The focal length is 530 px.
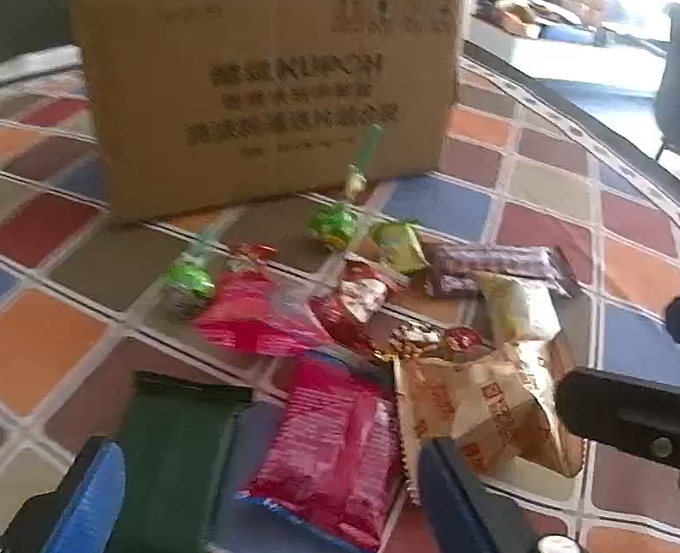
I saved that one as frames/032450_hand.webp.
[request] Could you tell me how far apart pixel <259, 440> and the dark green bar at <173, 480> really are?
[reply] 4.1 centimeters
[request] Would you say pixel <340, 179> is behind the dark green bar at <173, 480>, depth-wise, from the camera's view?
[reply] yes
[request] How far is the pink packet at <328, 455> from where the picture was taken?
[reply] 18.7 centimeters
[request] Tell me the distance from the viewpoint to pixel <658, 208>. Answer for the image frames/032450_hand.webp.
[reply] 39.1 centimeters
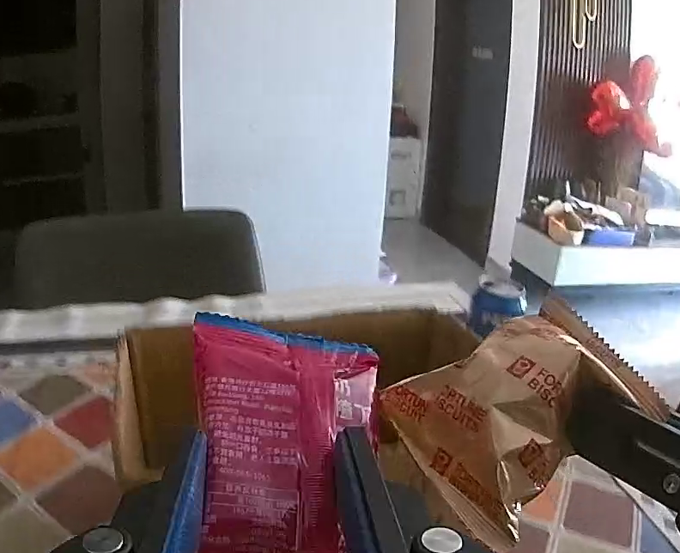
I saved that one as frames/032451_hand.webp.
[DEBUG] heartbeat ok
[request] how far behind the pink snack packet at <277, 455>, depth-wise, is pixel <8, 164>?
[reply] 271.2 centimeters
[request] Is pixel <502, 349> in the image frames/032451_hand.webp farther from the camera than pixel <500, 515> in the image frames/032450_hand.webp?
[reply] yes
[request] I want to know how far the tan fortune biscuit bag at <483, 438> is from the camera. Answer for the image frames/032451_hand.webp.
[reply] 14.0 centimeters
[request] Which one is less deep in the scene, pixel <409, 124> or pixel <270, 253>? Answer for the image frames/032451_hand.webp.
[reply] pixel <270, 253>
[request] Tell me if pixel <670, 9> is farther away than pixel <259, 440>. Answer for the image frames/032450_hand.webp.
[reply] yes
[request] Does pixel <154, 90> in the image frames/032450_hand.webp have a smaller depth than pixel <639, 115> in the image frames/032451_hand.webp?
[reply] yes
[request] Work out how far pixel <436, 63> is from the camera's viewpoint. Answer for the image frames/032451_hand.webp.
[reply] 340.5 centimeters
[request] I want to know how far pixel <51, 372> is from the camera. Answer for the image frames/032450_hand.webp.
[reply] 22.1 centimeters
